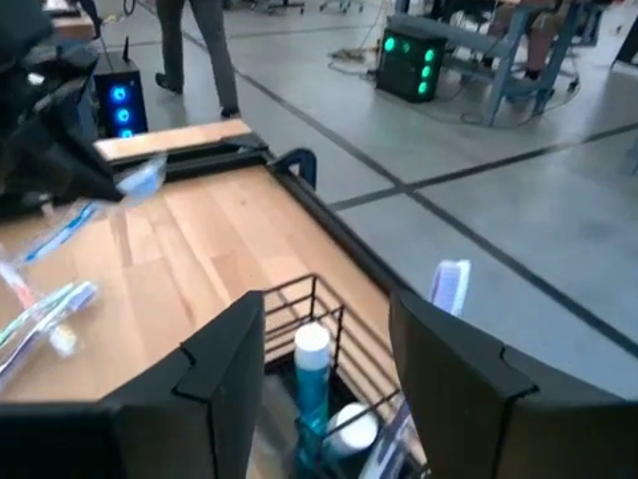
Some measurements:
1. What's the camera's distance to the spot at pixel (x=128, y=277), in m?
It's roughly 0.454 metres from the lens.
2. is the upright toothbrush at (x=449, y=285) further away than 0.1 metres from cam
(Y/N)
Y.
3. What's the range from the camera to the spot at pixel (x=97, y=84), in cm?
About 213.1 centimetres from the camera.
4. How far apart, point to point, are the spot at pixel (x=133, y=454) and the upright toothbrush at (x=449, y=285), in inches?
It comes to 8.4 inches.
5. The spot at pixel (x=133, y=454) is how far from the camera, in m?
It's about 0.035 metres away.
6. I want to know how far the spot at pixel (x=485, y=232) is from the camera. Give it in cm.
Somewhere near 207.6 centimetres.
